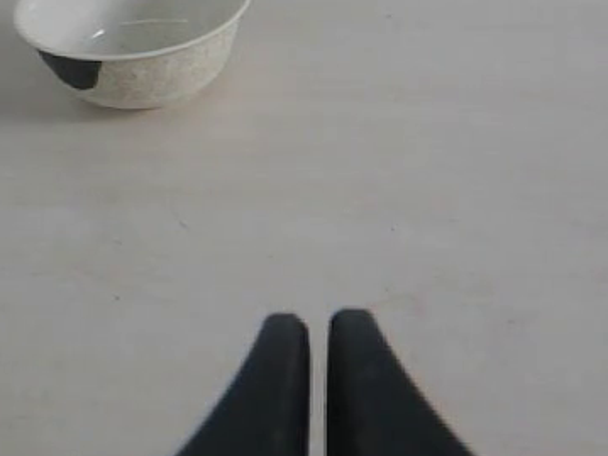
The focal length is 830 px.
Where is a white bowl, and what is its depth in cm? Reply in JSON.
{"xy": [132, 29], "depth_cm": 50.2}
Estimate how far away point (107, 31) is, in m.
0.496
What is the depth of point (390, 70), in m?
0.487
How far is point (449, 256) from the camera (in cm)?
36.4
